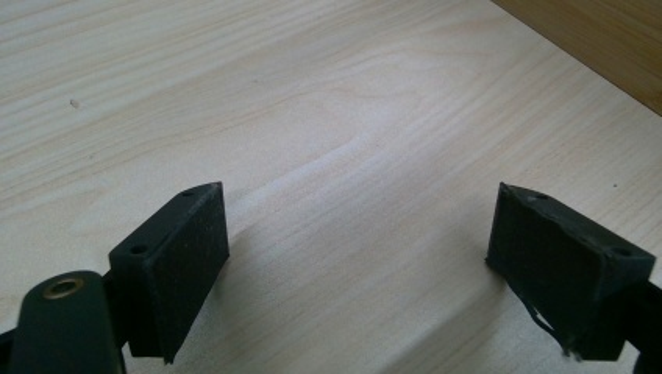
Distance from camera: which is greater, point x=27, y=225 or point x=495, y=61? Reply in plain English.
Of the pair point x=27, y=225 and point x=495, y=61, the one farther out is point x=495, y=61.
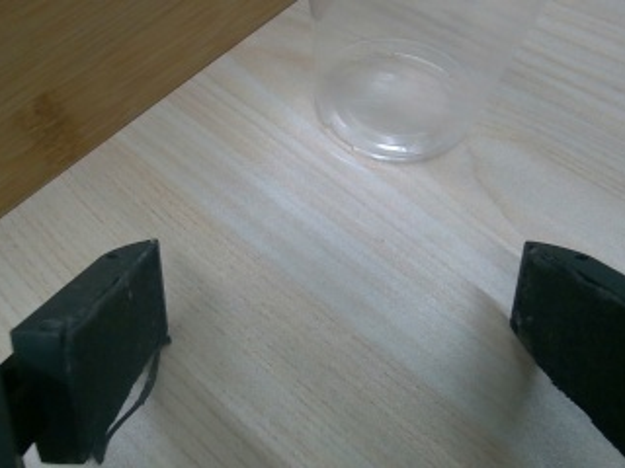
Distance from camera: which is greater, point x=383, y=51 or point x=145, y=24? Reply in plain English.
Of the pair point x=383, y=51 and point x=145, y=24, the one farther out is point x=145, y=24.
